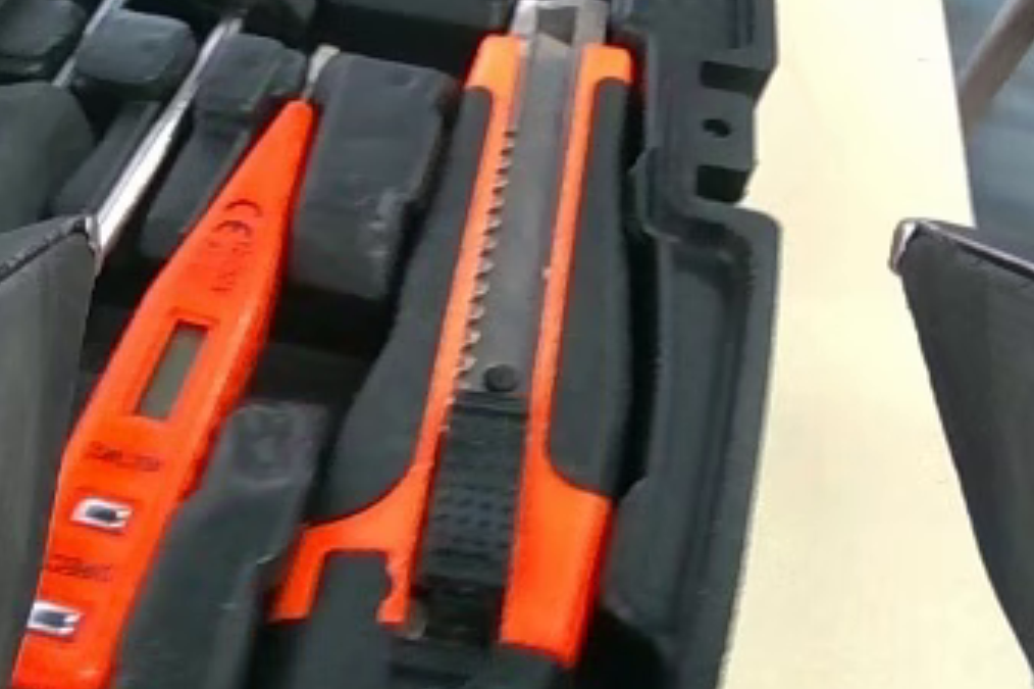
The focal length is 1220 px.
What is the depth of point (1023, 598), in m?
0.08
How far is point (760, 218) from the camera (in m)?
0.18
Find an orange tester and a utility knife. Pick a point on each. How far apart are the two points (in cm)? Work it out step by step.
Orange tester: at (178, 414), depth: about 16.4 cm
Utility knife: at (497, 353), depth: about 17.1 cm
Difference in the image plane: about 4.4 cm
Depth difference = 17.1 - 16.4 = 0.7 cm
Total distance = sqrt(difference in the image plane^2 + depth difference^2) = sqrt(4.4^2 + 0.7^2) = 4.5 cm
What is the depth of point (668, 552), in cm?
14.9
